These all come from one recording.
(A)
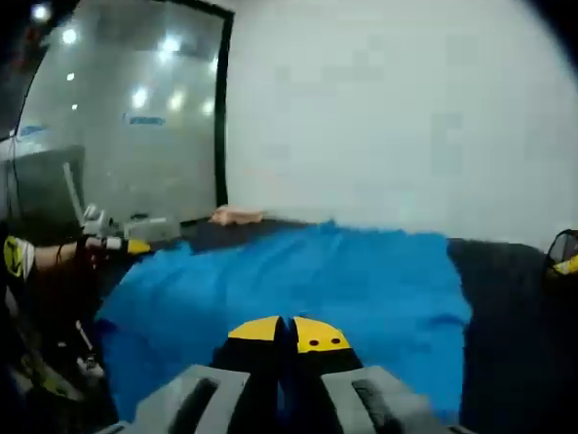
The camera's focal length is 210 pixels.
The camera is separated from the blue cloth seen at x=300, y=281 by 284 mm.
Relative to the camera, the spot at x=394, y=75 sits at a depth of 483 mm.
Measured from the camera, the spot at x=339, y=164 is 676 mm away.
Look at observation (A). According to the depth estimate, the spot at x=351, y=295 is 237 mm from the camera.
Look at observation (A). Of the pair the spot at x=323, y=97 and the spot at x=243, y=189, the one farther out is the spot at x=243, y=189.
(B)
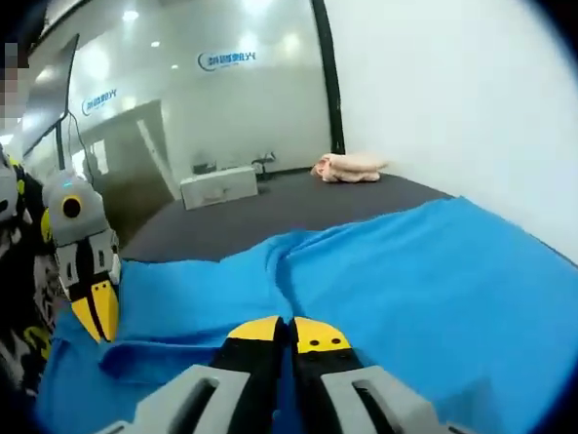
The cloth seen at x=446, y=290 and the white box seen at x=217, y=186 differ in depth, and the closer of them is the cloth.
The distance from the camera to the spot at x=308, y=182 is 559 mm.
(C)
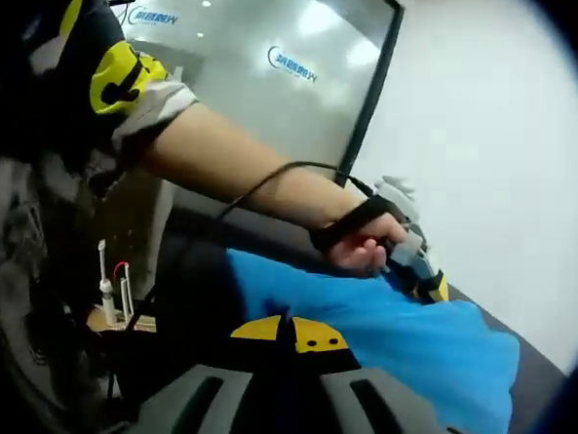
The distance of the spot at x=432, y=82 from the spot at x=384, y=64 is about 362 mm.
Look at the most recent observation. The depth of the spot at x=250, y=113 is 725 mm.
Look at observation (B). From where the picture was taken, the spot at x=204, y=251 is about 259 mm away.
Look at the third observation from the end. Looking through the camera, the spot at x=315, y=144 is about 726 mm away.
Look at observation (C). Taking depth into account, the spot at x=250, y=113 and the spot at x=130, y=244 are 782 mm apart.
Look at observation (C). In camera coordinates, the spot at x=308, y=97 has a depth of 786 mm.
